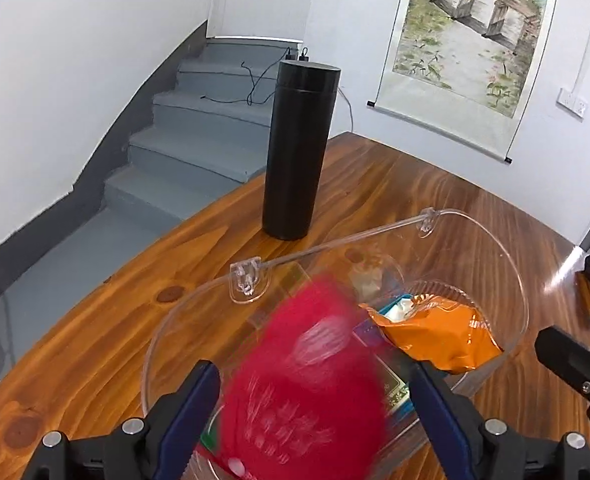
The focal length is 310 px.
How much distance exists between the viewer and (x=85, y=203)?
1.47m

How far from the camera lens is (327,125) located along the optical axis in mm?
317

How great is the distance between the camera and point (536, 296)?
1.235ft

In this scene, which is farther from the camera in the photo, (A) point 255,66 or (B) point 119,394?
(A) point 255,66

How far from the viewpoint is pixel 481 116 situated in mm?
1244

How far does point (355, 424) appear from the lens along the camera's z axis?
3.44 inches

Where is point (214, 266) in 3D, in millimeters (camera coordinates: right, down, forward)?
(-92, 29, 343)

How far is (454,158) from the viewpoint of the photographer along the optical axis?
4.679 feet

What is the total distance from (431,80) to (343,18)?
56.7cm

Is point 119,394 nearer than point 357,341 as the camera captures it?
No

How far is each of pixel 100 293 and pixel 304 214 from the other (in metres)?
0.26

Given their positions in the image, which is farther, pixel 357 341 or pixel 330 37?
pixel 330 37

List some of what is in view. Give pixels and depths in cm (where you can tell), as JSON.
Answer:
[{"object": "red packet", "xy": [306, 396], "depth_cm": 9.4}, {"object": "clear container", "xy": [516, 281]}]

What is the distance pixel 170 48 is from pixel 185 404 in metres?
2.08

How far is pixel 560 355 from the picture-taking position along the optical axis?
87mm

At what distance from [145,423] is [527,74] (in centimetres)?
171.6

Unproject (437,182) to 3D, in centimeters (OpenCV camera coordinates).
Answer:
(31.5, -13.5, 62.9)

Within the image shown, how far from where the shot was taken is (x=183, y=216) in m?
1.35
